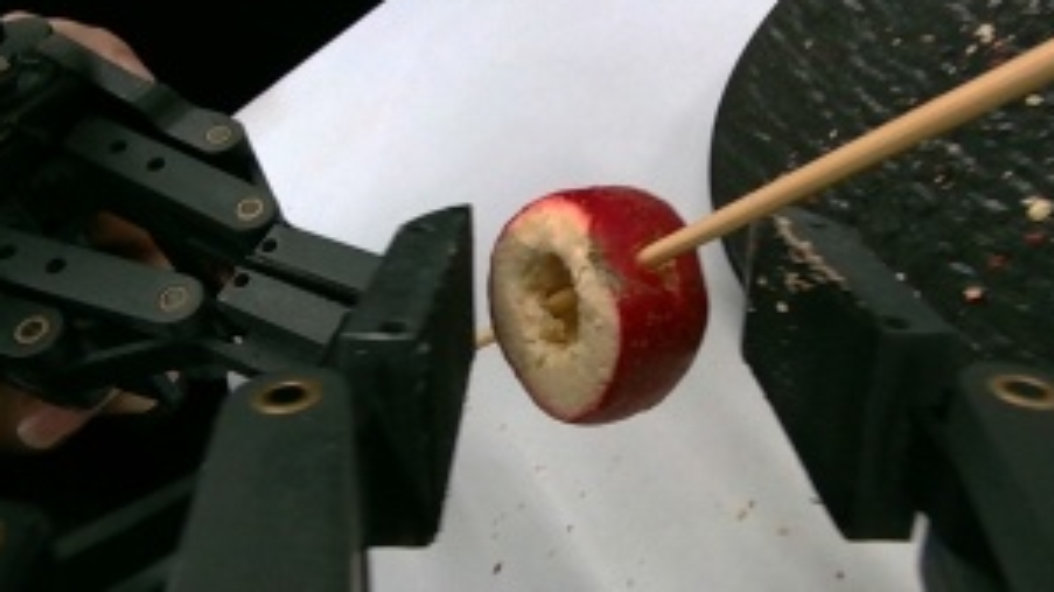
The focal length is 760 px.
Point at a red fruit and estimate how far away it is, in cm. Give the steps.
Location: (600, 317)
Edges: (585, 191), (613, 417)
Span in pixels = √((613 − 585)² + (417 − 191)²) = 228 px
Actual span ≈ 2.7 cm
Depth = focal length × actual span / span in pixels = 760 × 2.7 / 228 = 9.0 cm
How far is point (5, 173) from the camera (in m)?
0.15
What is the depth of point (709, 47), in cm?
27.3
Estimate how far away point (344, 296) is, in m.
0.14
